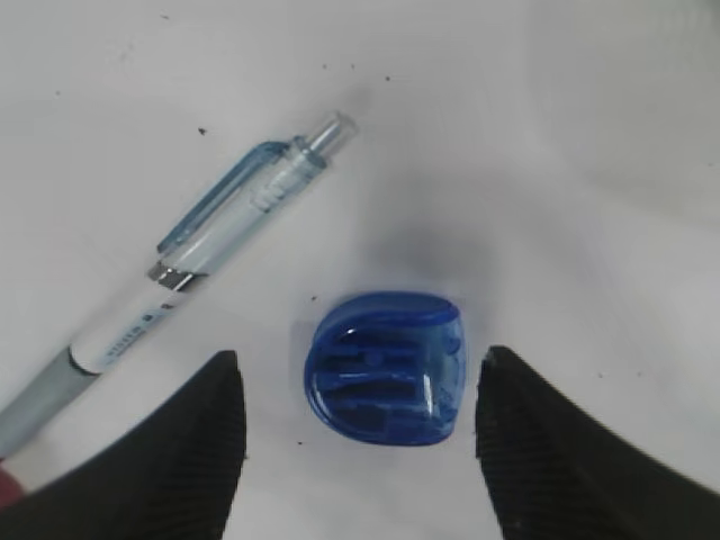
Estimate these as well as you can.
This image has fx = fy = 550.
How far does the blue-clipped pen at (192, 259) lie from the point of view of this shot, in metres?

Roughly 0.142 m from the viewpoint.

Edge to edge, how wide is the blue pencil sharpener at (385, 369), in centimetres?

I'd say 4.1 cm.

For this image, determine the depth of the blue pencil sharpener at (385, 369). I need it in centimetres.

Roughly 13.8 cm from the viewpoint.

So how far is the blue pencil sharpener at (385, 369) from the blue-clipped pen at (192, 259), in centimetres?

Roughly 5.7 cm.

